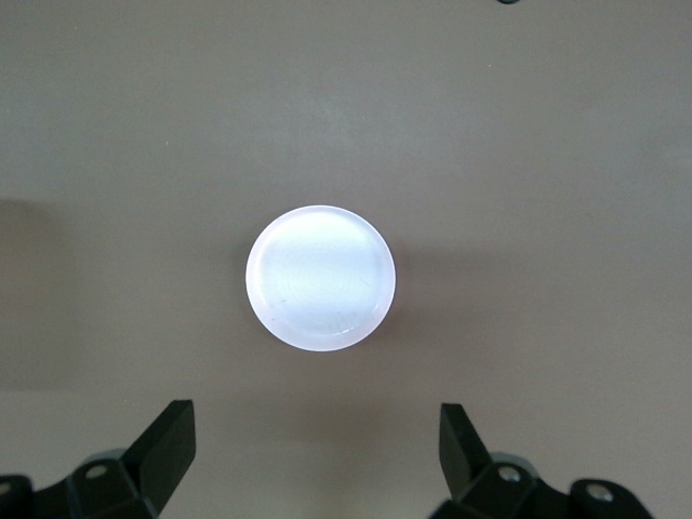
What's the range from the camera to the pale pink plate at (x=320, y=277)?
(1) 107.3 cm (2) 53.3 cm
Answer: (2)
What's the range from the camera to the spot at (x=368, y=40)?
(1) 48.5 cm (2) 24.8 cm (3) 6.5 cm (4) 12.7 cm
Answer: (1)
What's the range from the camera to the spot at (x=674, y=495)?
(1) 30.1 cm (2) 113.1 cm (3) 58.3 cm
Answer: (3)
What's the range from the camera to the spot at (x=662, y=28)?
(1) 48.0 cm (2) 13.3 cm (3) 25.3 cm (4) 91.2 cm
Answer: (1)
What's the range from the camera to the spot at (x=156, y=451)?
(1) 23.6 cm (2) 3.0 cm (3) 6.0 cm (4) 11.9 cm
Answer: (4)
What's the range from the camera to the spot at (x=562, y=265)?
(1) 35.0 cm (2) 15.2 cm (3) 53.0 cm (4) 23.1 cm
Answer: (3)
